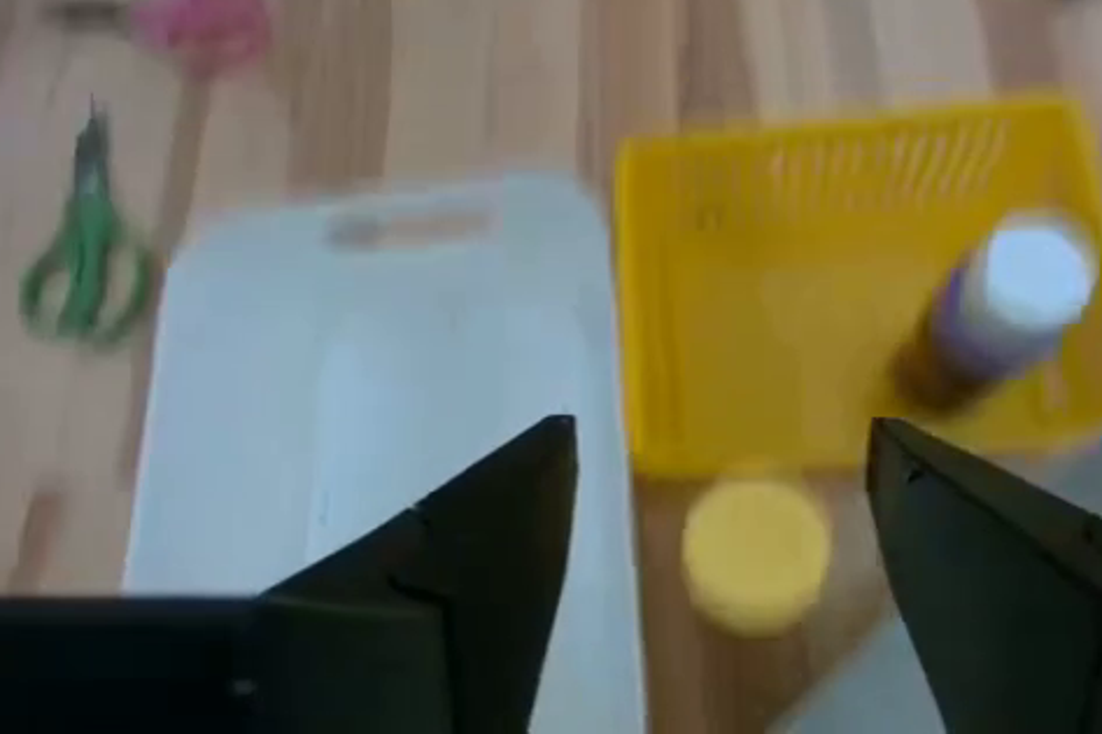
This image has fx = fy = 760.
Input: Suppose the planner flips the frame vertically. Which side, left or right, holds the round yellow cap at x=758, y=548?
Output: Right.
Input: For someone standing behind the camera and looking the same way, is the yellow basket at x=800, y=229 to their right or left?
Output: Right.
